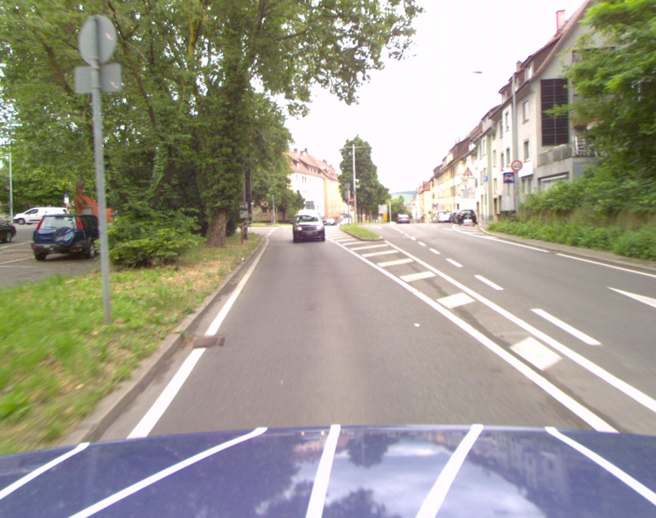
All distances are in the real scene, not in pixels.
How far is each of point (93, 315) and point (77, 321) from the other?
12.7 inches

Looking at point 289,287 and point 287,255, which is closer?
point 289,287

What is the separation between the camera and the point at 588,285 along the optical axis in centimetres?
830

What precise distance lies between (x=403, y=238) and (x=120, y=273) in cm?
1390

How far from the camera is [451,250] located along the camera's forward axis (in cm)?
1497

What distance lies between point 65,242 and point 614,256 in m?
17.0

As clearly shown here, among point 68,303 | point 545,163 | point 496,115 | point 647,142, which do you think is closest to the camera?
point 68,303

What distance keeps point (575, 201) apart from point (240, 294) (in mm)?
13770

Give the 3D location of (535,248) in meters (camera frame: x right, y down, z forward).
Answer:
(7.21, -0.40, 14.45)

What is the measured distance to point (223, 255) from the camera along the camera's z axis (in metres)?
14.1

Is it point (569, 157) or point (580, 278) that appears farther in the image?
point (569, 157)

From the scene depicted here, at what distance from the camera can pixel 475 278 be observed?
9.52m

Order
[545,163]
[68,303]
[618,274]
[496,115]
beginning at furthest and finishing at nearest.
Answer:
[496,115] > [545,163] > [618,274] > [68,303]

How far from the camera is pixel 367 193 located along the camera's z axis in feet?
178

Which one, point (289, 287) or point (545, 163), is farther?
point (545, 163)

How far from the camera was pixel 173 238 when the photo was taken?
10.4m

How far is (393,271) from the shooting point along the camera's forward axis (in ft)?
35.8

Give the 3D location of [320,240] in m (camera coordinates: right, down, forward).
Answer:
(-0.38, -0.97, 20.90)

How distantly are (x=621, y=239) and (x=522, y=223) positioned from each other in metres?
8.53

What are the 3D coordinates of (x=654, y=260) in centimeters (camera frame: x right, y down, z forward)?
(781, 1, 993)

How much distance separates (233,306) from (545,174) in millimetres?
25662

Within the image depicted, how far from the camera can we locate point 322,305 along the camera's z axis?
7500 millimetres

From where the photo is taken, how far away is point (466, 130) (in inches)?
2989
